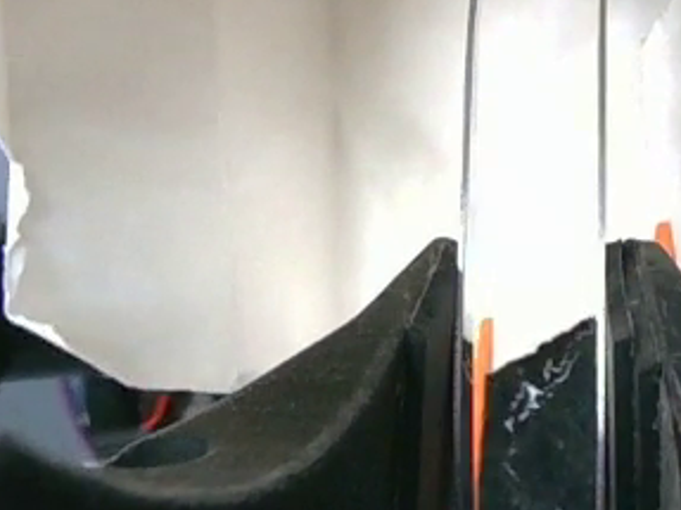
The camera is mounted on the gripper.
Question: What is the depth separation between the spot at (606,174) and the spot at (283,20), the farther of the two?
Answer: 7.2 cm

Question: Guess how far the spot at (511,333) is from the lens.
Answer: 28.6 cm

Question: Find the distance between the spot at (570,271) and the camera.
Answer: 26.6 cm

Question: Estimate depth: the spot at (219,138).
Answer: 29.5 cm

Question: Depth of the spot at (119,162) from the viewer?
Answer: 26.9 cm

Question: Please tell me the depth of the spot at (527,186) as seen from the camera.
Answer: 27.9 cm

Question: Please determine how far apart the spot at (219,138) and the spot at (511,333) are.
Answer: 9.6 cm

